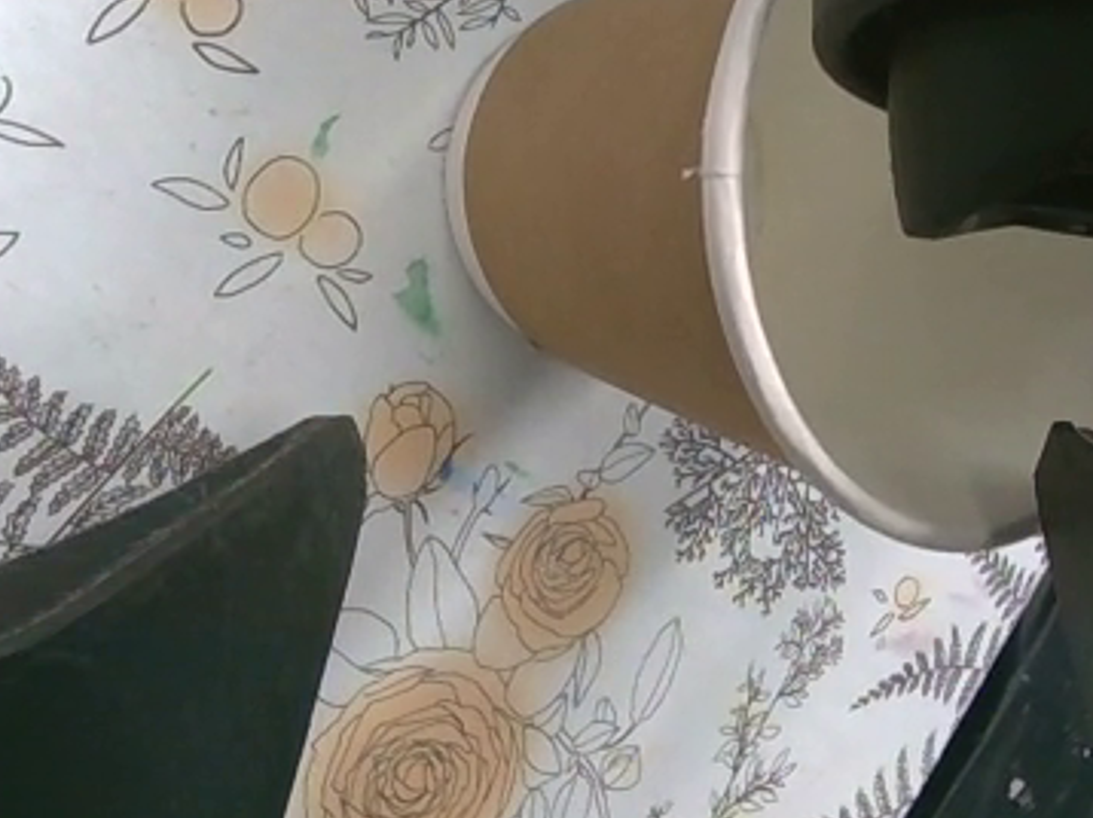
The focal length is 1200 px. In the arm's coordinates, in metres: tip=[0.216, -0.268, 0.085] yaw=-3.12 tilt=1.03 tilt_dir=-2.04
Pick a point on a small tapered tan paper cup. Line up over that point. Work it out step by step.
Small tapered tan paper cup: at (664, 187)
Where the gripper would land: (700, 451)
Offset right in the image: about -0.015 m
Offset up in the image: about 0.031 m
Image right, in the arm's axes = (cos(yaw), sin(yaw)) = (cos(-3.12), sin(-3.12)) = (-1.000, -0.022)
Image up, in the arm's axes = (-sin(yaw), cos(yaw)) = (0.022, -1.000)
Move = offset right * image right + offset up * image up = -0.015 * (-1.000, -0.022) + 0.031 * (0.022, -1.000) = (0.016, -0.031) m
Target = tip + move = (0.216, -0.268) + (0.016, -0.031) = (0.232, -0.299) m
Distance to move = sqrt(0.016^2 + (-0.031)^2) = 0.035 m
Lined up already (within 0.02 m)? 0.035 >= 0.02, so no
